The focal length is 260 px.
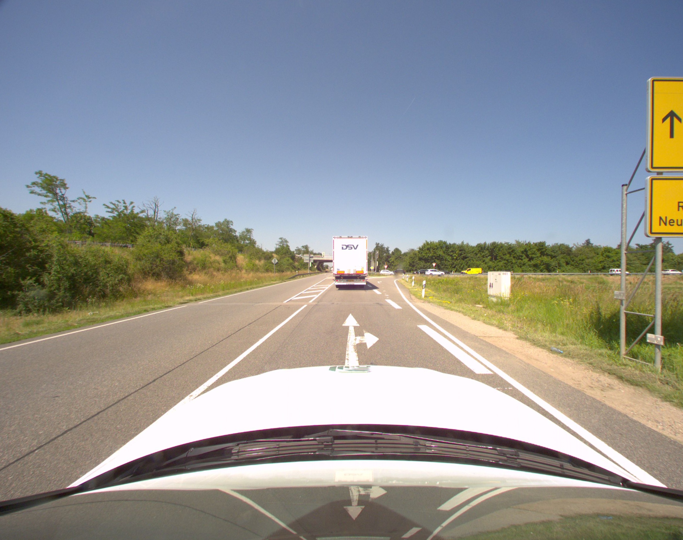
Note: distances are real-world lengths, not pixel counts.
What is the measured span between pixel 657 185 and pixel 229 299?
1479 cm

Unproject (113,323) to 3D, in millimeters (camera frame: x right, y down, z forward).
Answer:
(-6917, 1607, 7602)

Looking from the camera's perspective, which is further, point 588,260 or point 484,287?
point 588,260

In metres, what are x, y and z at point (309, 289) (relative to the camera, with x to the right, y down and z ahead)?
(-2.79, 1.60, 19.29)

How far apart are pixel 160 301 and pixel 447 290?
55.4ft

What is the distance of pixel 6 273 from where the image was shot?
9496mm

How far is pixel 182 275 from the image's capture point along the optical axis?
21449mm

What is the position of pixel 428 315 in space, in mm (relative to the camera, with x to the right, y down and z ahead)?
(2722, 1535, 8429)

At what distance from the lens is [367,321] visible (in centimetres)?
741

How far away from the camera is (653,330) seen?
5.32 metres

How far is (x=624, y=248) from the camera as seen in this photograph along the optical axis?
4.40 m

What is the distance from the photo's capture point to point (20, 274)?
10.1m

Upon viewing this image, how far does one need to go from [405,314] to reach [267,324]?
170 inches

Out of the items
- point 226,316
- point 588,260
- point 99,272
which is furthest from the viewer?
point 588,260

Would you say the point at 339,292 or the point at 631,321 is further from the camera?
the point at 339,292

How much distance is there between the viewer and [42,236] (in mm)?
11716

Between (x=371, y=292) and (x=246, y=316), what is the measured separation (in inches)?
388

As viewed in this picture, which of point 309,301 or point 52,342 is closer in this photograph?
point 52,342

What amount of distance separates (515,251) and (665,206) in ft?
286

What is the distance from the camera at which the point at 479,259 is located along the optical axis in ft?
253

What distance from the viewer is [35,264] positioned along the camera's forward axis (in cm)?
1082

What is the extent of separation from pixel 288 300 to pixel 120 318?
622cm

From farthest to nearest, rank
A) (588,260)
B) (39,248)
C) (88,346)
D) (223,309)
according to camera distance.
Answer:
(588,260)
(39,248)
(223,309)
(88,346)
